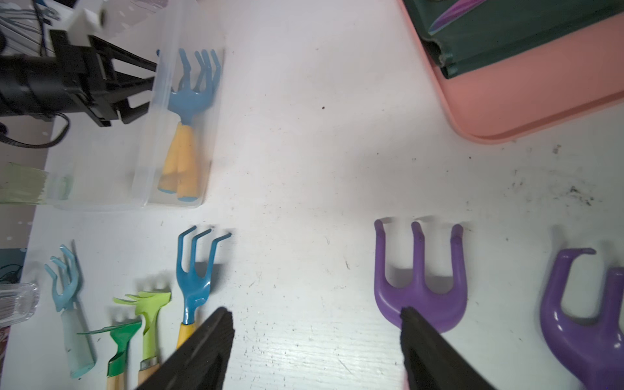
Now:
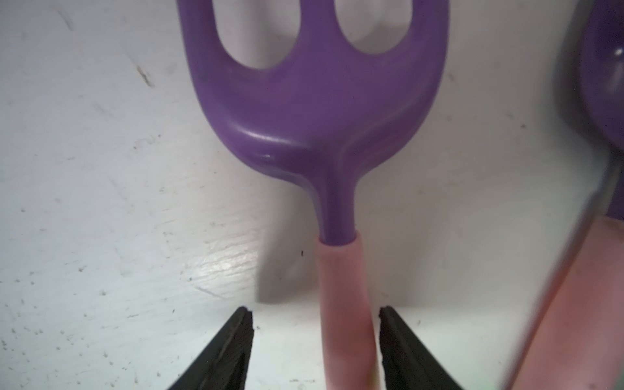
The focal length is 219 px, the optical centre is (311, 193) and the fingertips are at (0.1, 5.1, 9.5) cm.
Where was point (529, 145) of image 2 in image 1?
[525, 351]
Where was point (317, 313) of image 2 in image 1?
out of view
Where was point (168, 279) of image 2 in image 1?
[328, 350]
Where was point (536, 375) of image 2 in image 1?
out of view
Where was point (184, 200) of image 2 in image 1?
[347, 315]
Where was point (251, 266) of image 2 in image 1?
[368, 359]
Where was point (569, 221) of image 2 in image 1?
out of view
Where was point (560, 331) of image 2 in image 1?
out of view
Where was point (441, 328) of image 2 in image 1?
out of view
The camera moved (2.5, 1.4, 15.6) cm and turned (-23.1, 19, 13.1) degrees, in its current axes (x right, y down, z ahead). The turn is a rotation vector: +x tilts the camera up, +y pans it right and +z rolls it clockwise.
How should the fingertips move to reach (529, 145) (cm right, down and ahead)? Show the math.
In image 1: (525, 351)
Lens distortion: small
With the camera's turn undone = (525, 351) rotated by (23.1, -19, -13.1) degrees = (410, 197)
Parallax in x = 410 - 529 = -119 px
Pixels from centre = 410 - 311 = 99 px
Depth = (focal length * move right - pixels from centre * move ahead) / parallax = (219 * 2.5 - 99 * 15.6) / (-119) = (547.5 - 1544.4) / (-119) = -996.9 / (-119) = 8.4 cm
Right of the camera ~ 8.5 cm
Down from the camera ~ -1.7 cm
From the fingertips = (right, down, depth) - fingertips = (8.5, -1.7, 8.4) - (0.1, 5.1, 9.5) = (8.4, -6.8, -1.1) cm
Between the fingers? no
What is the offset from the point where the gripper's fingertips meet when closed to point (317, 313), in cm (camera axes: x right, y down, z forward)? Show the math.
In image 1: out of view, so can't triangulate
Estimated depth ~ 10.8 cm
Right of the camera ~ 0.3 cm
Down from the camera ~ 5.5 cm
From the fingertips = (right, down, depth) - fingertips = (0.3, 5.5, 10.8) - (0.1, 5.1, 9.5) = (0.2, 0.4, 1.3) cm
Between the fingers? maybe
